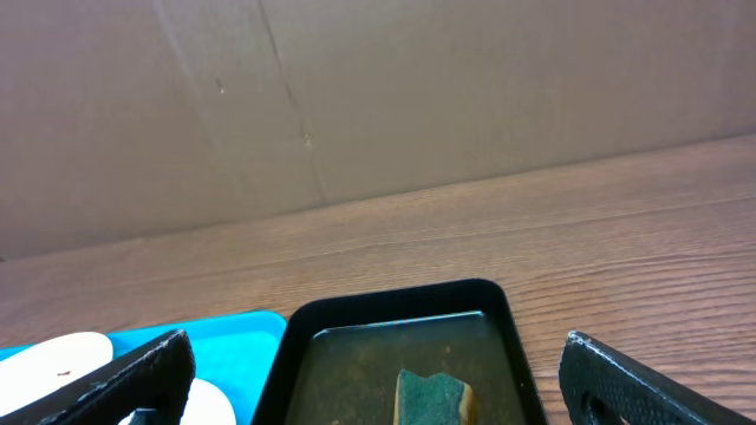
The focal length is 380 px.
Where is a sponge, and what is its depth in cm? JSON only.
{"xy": [434, 399], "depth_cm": 24.9}
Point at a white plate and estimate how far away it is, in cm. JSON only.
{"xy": [62, 359], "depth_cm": 41.2}
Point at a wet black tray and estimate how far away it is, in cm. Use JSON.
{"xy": [429, 329], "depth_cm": 34.3}
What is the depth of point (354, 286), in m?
0.436
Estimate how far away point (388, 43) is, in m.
0.518
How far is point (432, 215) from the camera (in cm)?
54.2
